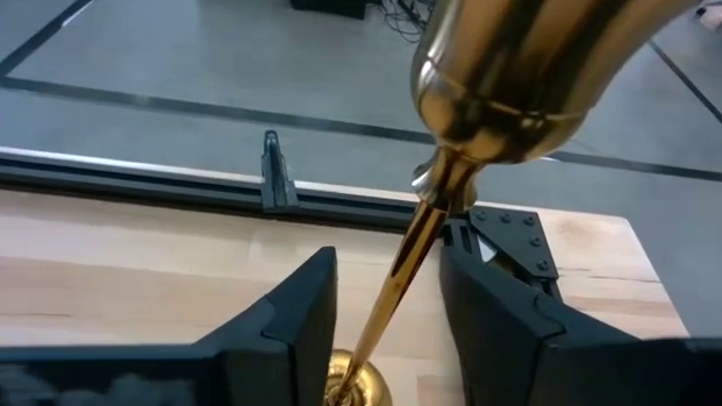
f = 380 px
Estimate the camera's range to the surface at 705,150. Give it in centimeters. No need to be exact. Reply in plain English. The distance between the lens and the surface at 705,150 is 216 cm.
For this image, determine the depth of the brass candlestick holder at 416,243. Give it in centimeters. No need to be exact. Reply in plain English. The brass candlestick holder at 416,243 appears at a camera distance of 9 cm.
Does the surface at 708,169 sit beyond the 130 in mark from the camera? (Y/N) N
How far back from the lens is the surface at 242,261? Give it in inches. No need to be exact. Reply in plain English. The depth of the surface at 242,261 is 11 in.
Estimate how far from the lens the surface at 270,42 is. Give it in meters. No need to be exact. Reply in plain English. The z-distance from the camera to the surface at 270,42 is 2.17 m.
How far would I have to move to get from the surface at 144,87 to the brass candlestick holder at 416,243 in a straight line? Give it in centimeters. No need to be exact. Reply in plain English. Measured in 3D, the distance from the surface at 144,87 to the brass candlestick holder at 416,243 is 201 cm.
